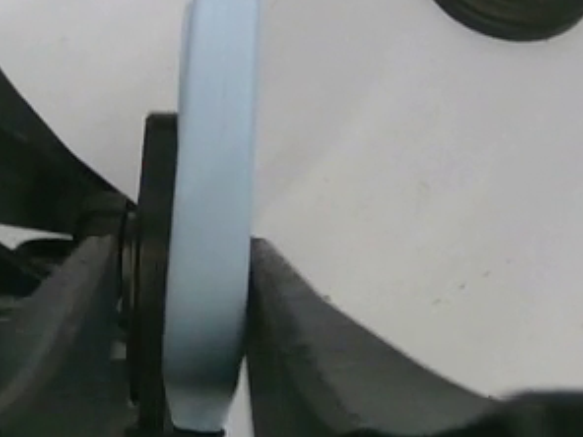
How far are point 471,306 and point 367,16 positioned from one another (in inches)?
7.28

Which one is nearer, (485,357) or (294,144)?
(485,357)

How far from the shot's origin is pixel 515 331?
41.4cm

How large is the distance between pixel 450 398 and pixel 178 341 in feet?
0.18

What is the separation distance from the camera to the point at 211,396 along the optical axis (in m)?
0.13

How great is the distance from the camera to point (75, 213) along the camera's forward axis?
0.20m

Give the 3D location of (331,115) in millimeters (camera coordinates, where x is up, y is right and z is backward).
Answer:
(60, 22, -448)

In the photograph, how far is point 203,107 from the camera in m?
0.13

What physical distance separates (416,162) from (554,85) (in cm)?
10.2

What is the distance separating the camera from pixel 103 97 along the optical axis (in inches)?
17.07

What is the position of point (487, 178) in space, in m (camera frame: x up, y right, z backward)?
(0.023, 0.107, -0.446)

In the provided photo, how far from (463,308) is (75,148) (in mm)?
224

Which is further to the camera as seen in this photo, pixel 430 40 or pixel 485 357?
pixel 430 40

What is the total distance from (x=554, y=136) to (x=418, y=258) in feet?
0.37

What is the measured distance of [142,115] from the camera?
1.418 ft

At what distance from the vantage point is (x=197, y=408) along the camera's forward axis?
0.13m

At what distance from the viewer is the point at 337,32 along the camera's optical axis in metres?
0.47

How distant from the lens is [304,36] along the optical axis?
466mm

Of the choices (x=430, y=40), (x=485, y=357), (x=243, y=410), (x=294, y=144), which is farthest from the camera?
(x=430, y=40)

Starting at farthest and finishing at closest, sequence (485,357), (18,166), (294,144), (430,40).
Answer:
1. (430,40)
2. (294,144)
3. (485,357)
4. (18,166)

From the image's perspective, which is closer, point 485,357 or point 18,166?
point 18,166

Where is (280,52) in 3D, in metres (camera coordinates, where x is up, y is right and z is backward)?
(0.100, -0.007, -0.459)

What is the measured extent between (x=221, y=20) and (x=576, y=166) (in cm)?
36.6
